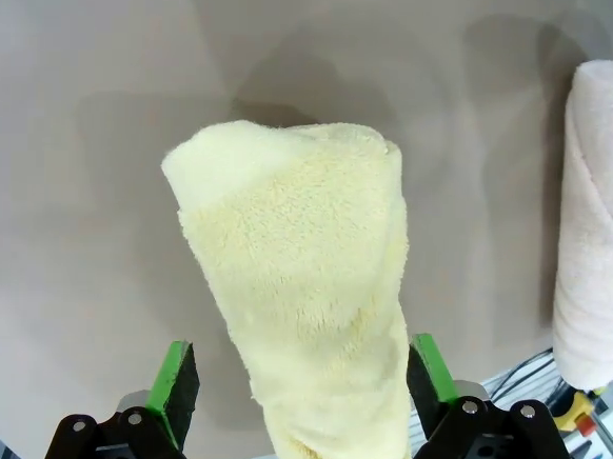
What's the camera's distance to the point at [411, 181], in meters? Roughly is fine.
0.18 meters
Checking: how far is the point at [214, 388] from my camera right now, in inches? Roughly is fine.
9 inches
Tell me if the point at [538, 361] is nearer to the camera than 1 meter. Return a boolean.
true
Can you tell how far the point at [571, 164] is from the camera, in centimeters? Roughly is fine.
17 centimeters
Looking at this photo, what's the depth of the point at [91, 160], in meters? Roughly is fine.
0.15 meters
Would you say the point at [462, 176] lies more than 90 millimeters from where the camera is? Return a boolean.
true
